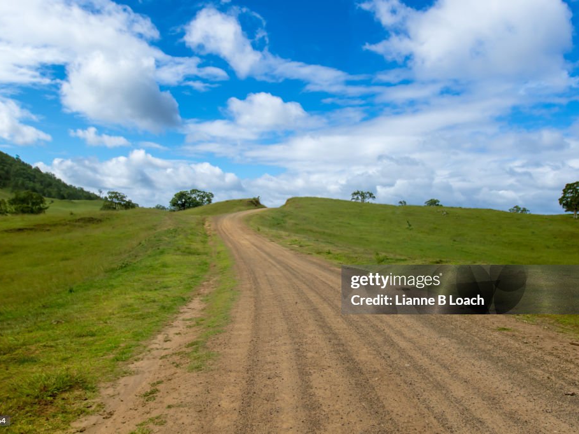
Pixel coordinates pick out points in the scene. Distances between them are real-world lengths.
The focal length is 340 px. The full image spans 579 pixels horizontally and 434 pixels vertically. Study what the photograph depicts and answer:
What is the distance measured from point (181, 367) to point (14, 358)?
493cm

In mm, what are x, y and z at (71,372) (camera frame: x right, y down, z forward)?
(-5238, 3750, 7964)

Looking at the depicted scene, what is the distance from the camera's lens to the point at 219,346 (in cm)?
944

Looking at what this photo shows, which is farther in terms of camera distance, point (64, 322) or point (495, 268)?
point (495, 268)

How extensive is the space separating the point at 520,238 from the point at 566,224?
20585mm

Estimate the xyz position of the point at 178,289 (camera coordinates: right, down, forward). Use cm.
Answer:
(-592, 387, 1789)

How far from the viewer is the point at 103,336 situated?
10720mm

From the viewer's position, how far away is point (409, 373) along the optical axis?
7.49 m

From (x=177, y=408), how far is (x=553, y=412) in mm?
6664

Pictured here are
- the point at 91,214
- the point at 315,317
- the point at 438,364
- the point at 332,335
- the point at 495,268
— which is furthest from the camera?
the point at 91,214

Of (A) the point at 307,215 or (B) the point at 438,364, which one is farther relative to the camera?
(A) the point at 307,215

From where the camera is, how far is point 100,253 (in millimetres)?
34080

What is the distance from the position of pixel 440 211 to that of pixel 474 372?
78.2 metres

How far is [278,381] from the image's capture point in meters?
7.25

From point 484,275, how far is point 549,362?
658cm

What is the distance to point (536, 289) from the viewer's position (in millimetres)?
13797

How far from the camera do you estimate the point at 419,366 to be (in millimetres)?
7861

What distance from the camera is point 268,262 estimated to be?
24.8 m

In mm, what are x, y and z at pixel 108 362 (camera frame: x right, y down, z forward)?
(-4759, 3835, 8747)

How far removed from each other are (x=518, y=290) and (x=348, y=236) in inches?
1589

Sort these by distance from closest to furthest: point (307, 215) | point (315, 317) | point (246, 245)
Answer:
point (315, 317)
point (246, 245)
point (307, 215)

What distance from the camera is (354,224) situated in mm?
65605

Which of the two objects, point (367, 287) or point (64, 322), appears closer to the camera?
point (64, 322)
